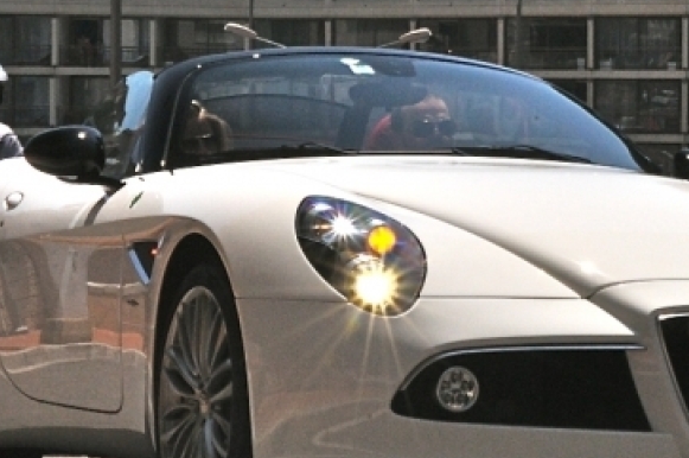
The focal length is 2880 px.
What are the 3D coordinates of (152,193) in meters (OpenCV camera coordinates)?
(-0.55, -0.10, 8.32)

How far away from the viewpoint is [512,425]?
283 inches

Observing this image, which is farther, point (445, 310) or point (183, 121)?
point (183, 121)

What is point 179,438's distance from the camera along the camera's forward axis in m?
7.84

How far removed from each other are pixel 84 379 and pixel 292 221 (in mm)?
1430

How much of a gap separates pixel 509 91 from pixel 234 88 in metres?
0.88

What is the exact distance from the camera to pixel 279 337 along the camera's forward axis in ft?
24.2

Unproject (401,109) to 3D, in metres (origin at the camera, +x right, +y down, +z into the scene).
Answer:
(0.17, -0.36, 8.61)

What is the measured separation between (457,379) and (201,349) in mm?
880

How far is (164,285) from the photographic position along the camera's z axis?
26.4 feet

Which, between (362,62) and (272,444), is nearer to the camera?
(272,444)

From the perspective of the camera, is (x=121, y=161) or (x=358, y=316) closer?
(x=358, y=316)

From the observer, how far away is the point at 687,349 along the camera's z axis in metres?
7.24

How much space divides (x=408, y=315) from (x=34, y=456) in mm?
3214

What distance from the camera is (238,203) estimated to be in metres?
7.72

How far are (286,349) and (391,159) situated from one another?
1029mm

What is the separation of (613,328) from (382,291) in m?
0.59

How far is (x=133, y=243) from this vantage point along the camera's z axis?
8.30 m

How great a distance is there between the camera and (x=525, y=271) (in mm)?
7335

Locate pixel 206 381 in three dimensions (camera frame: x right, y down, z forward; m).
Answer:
(-0.37, 0.41, 7.71)

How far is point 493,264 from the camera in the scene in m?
7.34
